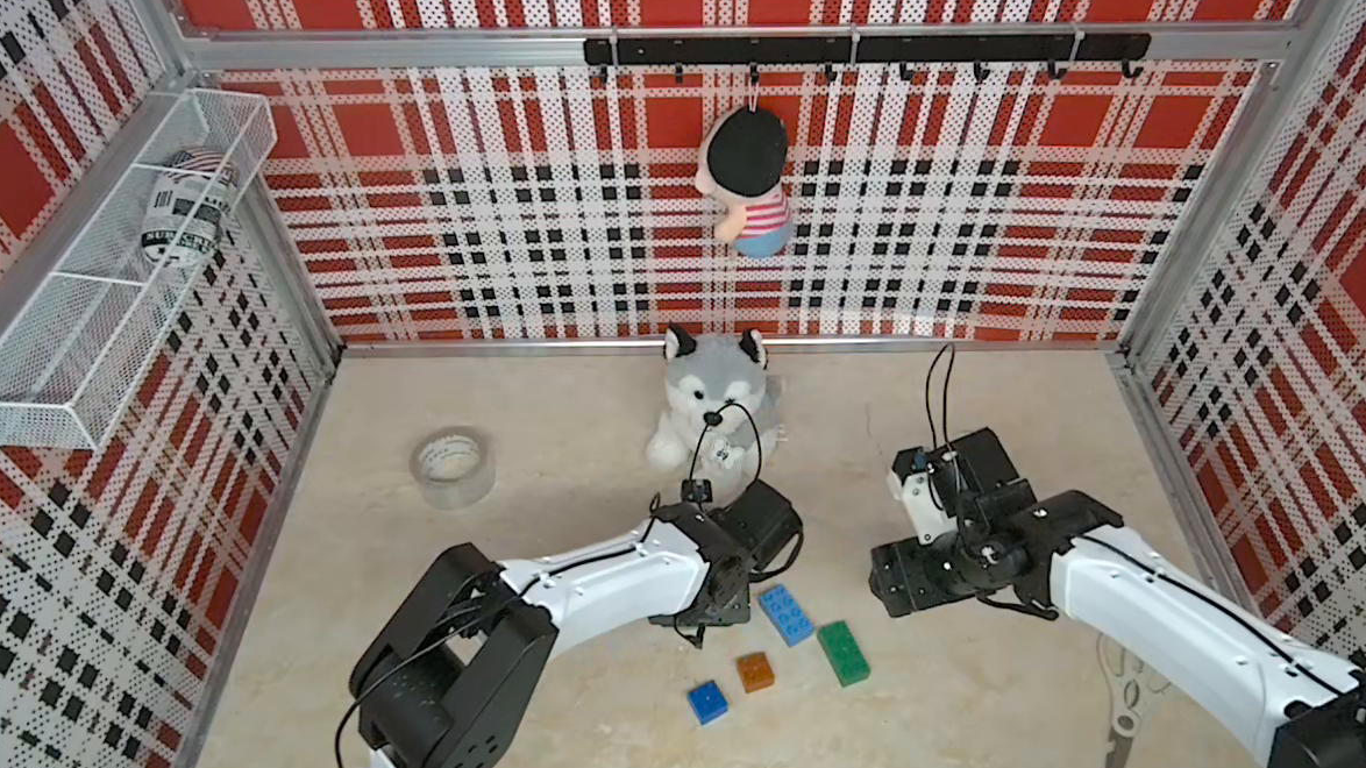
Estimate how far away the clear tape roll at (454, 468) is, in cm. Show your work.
Real size ≈ 11.7 cm
Endpoints: (423, 436), (486, 500)
Size in pixels = sqrt((486 - 423)^2 + (500 - 436)^2) = 90 px
Focal length ≈ 850 px
Depth = focal length * real size / size in pixels = 850 * 11.7 / 90 = 110.5 cm
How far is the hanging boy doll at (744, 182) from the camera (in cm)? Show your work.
Real size ≈ 16.9 cm
Endpoints: (744, 107), (744, 257)
Size in pixels = 257 - 107 = 150 px
Depth = focal length * real size / size in pixels = 850 * 16.9 / 150 = 95.8 cm
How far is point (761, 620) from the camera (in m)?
0.963
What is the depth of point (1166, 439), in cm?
119.0
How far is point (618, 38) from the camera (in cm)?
89.2
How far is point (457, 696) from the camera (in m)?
0.498
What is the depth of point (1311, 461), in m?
0.931
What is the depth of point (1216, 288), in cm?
109.7
